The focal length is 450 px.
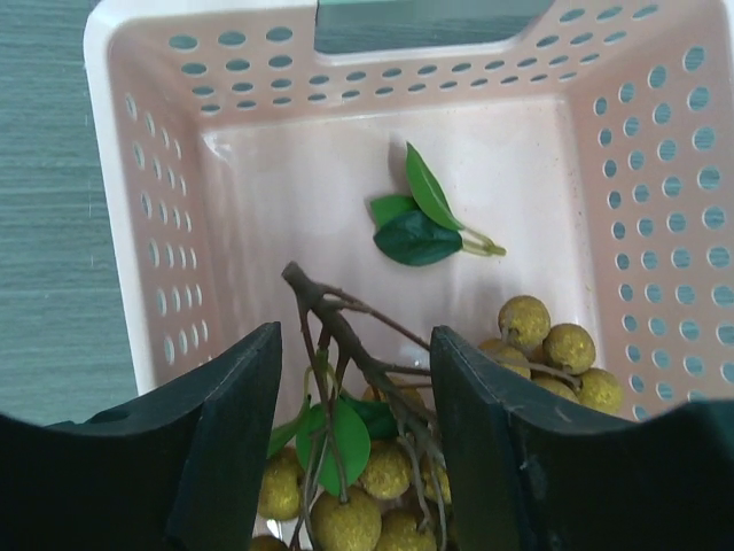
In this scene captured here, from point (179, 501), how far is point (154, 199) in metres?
0.10

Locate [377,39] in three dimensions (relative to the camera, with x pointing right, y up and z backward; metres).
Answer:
(0.008, 0.116, -0.215)

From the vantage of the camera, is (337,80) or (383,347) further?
(383,347)

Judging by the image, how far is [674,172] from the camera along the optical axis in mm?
180

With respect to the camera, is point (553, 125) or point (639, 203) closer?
point (639, 203)

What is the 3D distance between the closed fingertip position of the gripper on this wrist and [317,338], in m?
0.06

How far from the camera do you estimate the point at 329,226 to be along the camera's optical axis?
0.693 feet

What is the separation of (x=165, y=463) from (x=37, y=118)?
19.6 centimetres

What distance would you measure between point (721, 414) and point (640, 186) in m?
0.20

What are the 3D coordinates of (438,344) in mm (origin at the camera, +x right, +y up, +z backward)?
(23, -19, -134)

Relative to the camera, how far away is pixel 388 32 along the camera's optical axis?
0.22 metres

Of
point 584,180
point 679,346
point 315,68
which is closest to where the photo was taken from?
point 315,68

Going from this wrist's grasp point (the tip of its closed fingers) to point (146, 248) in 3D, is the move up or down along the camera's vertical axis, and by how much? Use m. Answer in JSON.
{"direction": "up", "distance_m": 0.027}

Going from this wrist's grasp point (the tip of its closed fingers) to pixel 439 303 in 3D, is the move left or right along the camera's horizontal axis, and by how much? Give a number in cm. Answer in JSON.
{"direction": "right", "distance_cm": 4.1}

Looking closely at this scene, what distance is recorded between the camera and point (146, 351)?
122mm

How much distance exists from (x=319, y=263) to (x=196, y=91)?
87 mm

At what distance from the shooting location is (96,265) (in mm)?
197

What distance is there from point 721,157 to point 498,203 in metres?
0.09

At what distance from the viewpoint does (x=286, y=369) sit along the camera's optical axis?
208mm

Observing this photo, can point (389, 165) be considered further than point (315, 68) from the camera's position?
Yes

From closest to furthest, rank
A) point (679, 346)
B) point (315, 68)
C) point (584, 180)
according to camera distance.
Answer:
point (315, 68)
point (679, 346)
point (584, 180)

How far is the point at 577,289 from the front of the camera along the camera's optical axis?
0.23 metres

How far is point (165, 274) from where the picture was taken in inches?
5.68

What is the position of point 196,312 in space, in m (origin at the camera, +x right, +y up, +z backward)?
(-0.063, -0.012, -0.171)

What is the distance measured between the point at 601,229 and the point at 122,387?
0.24 metres

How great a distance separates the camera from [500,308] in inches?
8.84

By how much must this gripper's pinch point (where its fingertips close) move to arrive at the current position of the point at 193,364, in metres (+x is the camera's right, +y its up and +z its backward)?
(-0.057, -0.012, -0.010)
